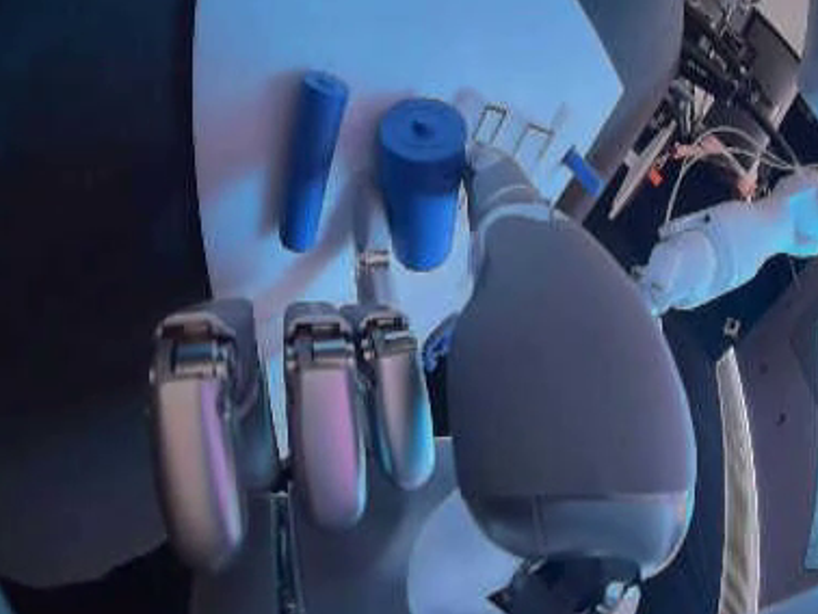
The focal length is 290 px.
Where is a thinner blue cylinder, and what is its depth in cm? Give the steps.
Position in the image: (314, 154)
Endpoints: (292, 251), (326, 75)
Apparent span = √((326 - 292)² + (251 - 75)²) = 179 px
True span ≈ 5.0 cm
Depth = focal length × true span / apparent span = 290 × 5.0 / 179 = 8.1 cm
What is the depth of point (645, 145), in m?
1.391
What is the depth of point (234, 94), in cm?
6.5
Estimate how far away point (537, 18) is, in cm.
12.5
